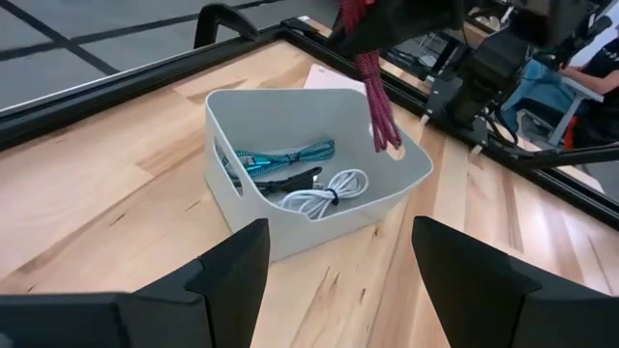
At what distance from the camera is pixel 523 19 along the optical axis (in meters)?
0.198

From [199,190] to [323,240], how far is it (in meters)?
0.123

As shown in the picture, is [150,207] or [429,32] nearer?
[429,32]

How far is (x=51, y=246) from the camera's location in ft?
0.694

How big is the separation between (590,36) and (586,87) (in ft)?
1.707

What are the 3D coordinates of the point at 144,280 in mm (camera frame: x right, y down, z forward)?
(-118, 73, 218)

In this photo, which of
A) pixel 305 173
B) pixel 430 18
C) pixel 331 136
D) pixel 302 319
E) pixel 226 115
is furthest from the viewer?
pixel 331 136

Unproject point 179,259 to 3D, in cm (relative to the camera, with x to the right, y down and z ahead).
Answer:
(-10.1, 6.3, 23.7)

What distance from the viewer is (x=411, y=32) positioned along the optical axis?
20.8 cm

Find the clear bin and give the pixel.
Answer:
(280, 209)

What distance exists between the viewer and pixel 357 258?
30.0cm

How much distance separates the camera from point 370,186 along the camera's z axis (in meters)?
0.366

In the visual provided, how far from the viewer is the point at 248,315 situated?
3.23 inches

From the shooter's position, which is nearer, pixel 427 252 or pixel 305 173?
pixel 427 252

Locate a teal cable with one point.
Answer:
(286, 159)

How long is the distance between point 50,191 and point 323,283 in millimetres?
226

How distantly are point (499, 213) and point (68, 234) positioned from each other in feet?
1.638

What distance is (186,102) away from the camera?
1.205 feet

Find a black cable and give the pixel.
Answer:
(289, 181)

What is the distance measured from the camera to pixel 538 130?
7.161ft

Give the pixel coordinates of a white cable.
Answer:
(329, 191)
